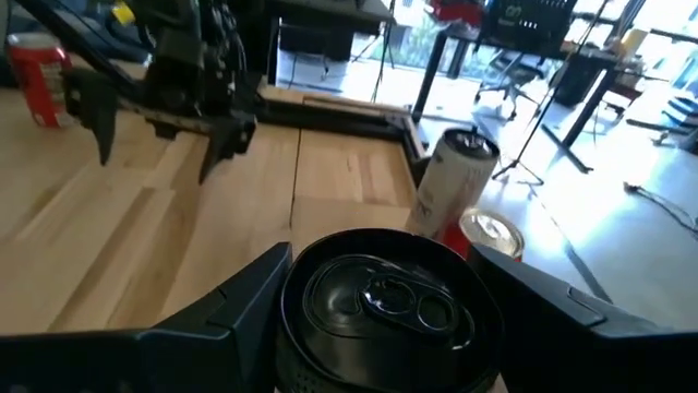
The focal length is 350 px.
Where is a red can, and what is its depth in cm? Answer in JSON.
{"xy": [39, 59], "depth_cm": 47.8}
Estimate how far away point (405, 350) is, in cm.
7.6
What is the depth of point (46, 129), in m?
0.533
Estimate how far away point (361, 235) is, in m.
0.104
